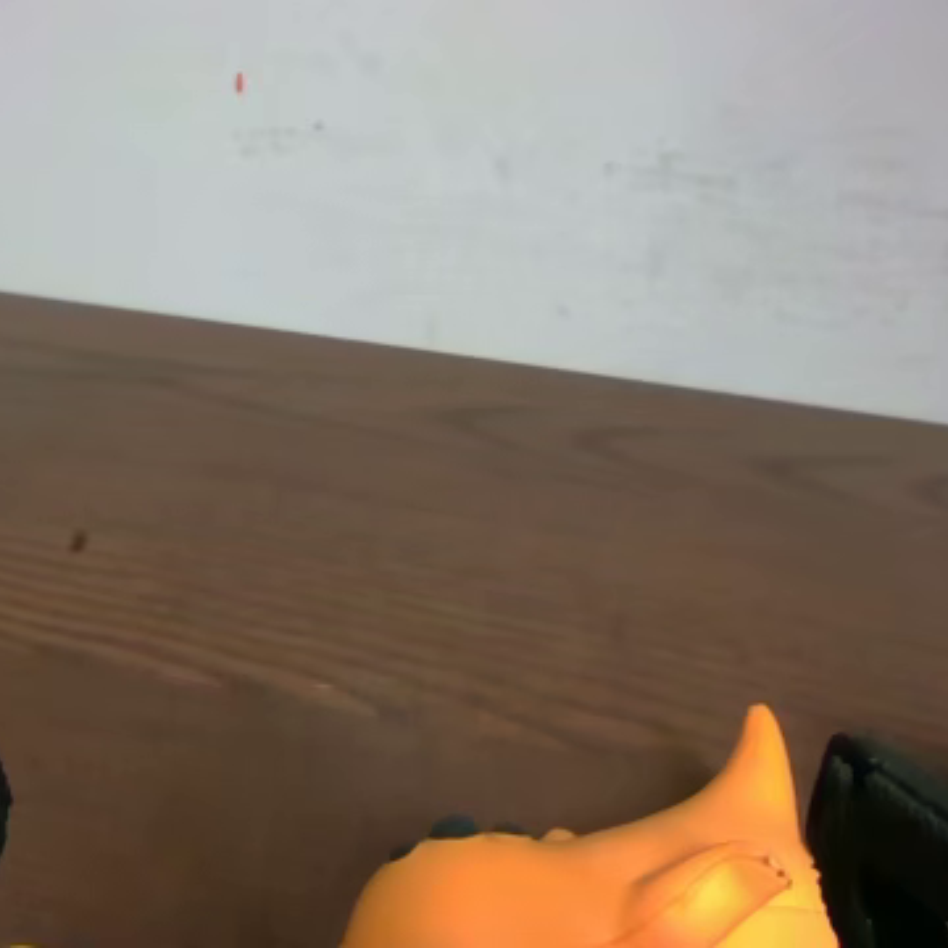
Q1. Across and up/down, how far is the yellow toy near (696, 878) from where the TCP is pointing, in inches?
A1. right 2.7, down 3.6

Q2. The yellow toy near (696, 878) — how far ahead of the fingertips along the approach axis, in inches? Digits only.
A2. 2.4

